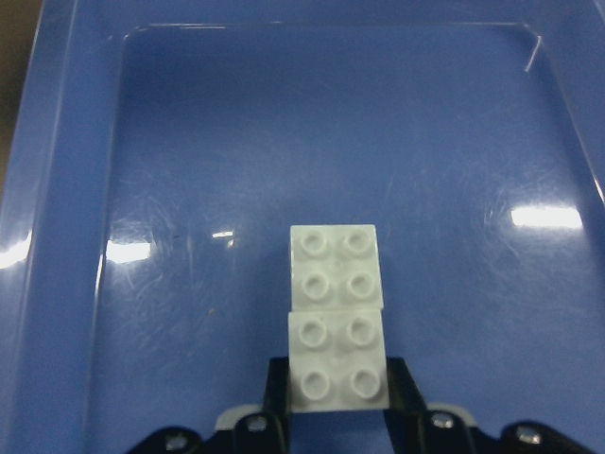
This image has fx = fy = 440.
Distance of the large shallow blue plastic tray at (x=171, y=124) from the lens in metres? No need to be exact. 0.20 m
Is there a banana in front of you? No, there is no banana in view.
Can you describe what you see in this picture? Two white studded toy bricks sit end to end between the dark fingers of a gripper, over a shiny blue tray.
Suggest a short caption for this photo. White toy bricks in blue tray
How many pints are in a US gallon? There are 8 pints in a US gallon.
